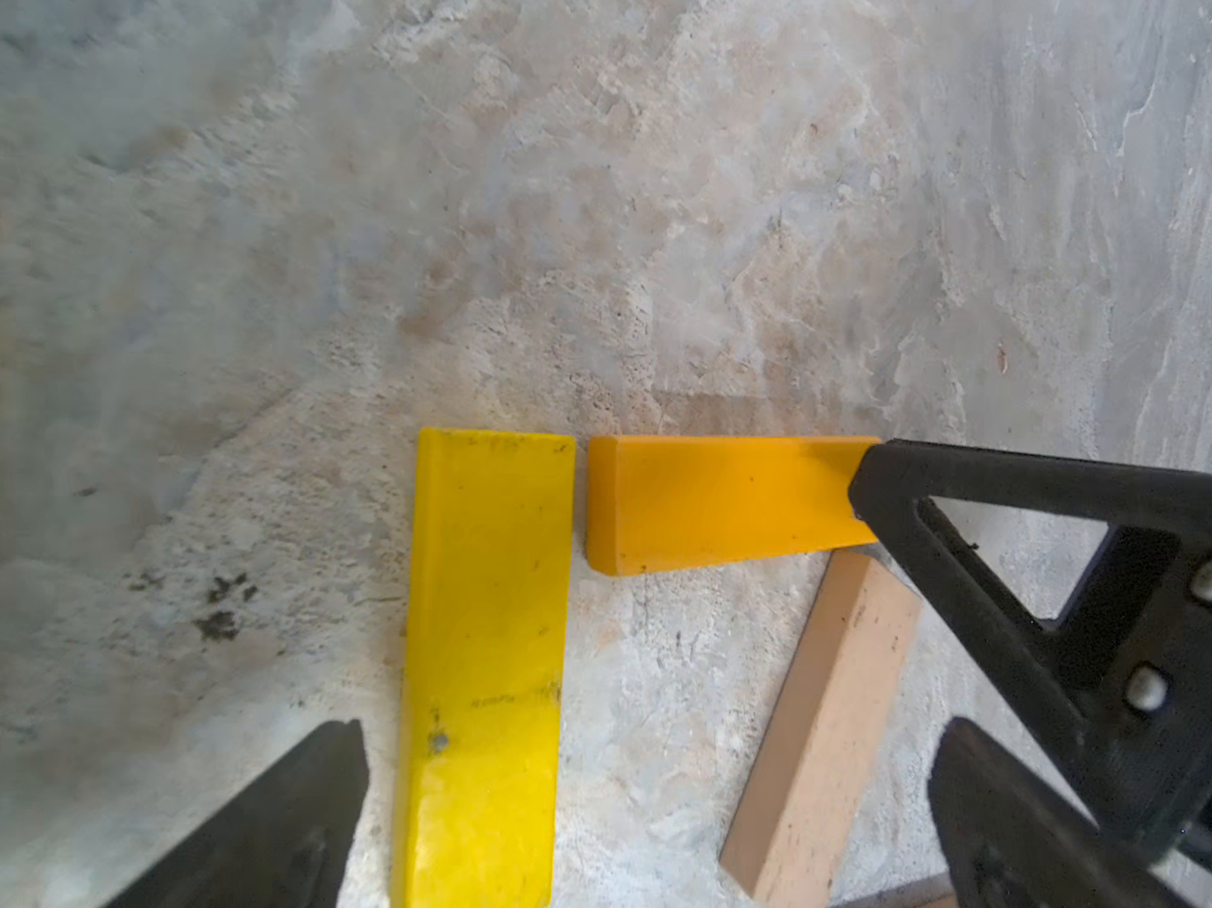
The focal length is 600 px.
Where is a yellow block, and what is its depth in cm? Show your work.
Location: (495, 483)
Opposite edges: (406, 667), (561, 676)
Size in pixels = sqrt((561 - 406)**2 + (676 - 667)**2) = 155 px
Physical size ~ 2.9 cm
Depth = focal length * physical size / size in pixels = 600 * 2.9 / 155 = 11.2 cm
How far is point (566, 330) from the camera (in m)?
0.14
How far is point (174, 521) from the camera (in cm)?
9.9
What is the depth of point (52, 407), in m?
0.09
